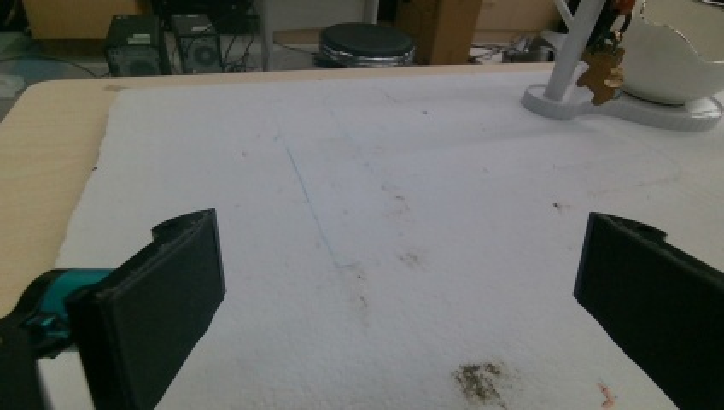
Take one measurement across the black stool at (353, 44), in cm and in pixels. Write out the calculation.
Actual size ≈ 30.0 cm
Edge pixels: (320, 44), (414, 44)
Apparent size = 414 − 320 = 94 px
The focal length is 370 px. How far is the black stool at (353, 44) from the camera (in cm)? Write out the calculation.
Depth = focal length × actual size ÷ apparent size = 370 × 30.0 ÷ 94 = 118.1 cm
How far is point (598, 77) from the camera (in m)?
0.35
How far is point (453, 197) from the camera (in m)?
0.26
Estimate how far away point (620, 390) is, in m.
0.16
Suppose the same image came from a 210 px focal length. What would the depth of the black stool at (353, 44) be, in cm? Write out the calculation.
Depth = focal length × actual size ÷ apparent size = 210 × 30.0 ÷ 94 = 67.0 cm
